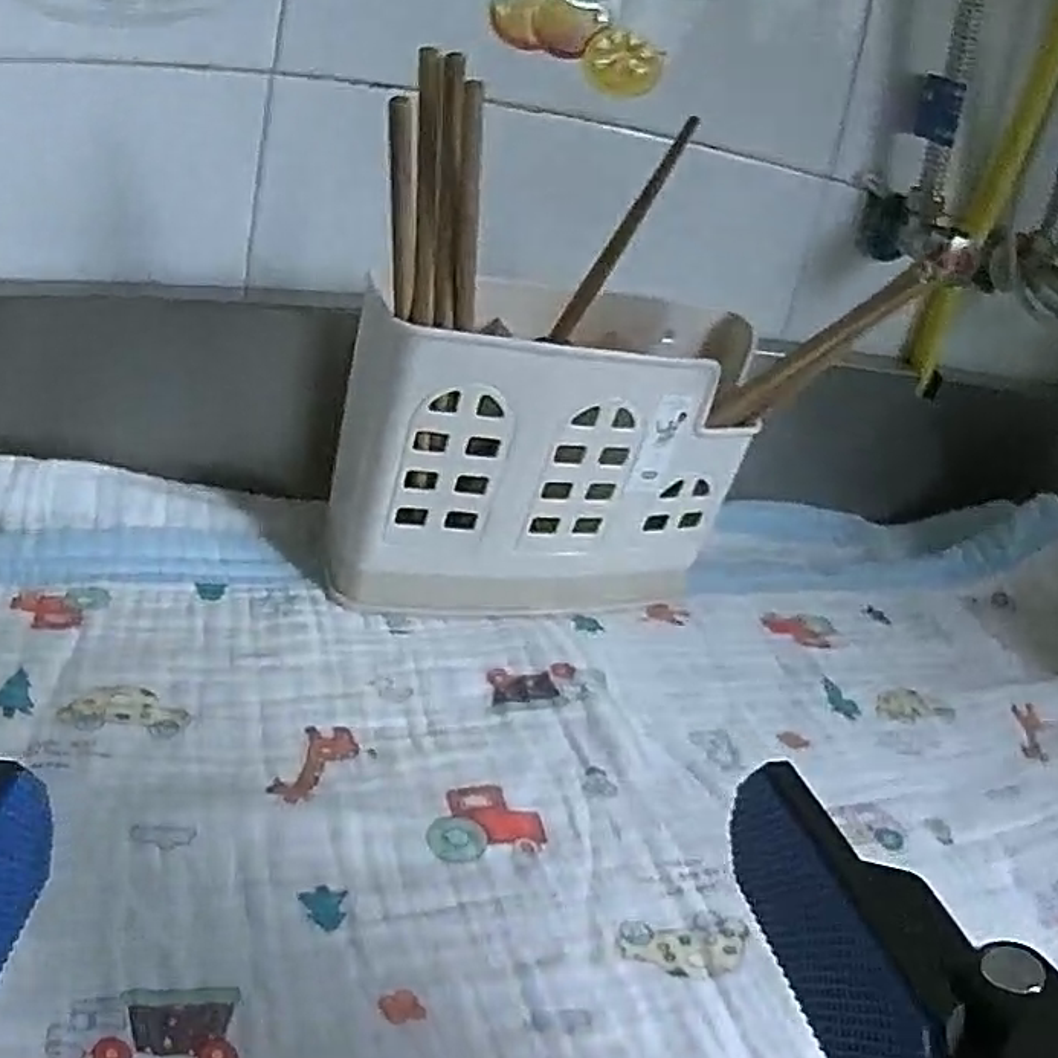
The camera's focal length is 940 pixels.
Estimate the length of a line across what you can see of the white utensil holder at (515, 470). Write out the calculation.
True size: about 15.0 cm
Edge pixels: (535, 610), (551, 291)
Size in pixels = sqrt((551 - 535)^2 + (610 - 291)^2) = 319 px
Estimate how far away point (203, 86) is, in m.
0.395
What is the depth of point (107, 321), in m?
0.424
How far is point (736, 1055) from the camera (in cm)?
25.0
